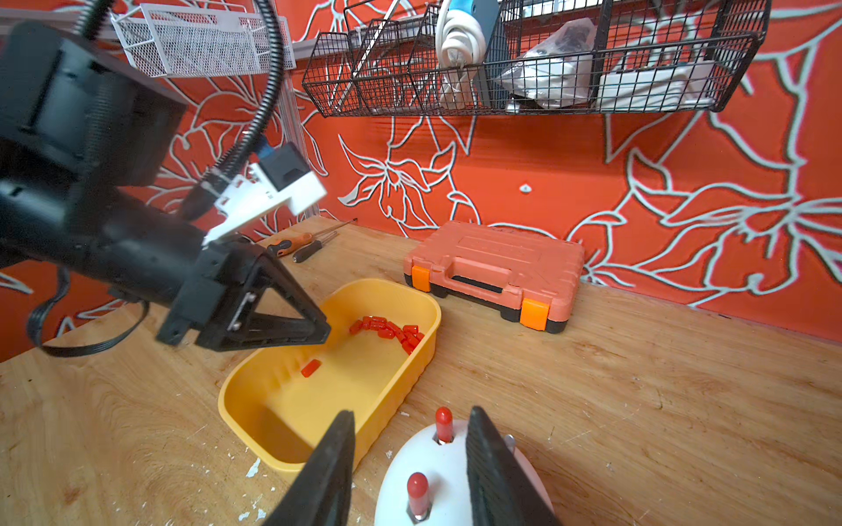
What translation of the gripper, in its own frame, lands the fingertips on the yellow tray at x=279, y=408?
left: 6.3 inches; down: 8.7 inches; forward: 6.9 inches
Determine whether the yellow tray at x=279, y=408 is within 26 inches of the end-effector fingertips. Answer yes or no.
yes
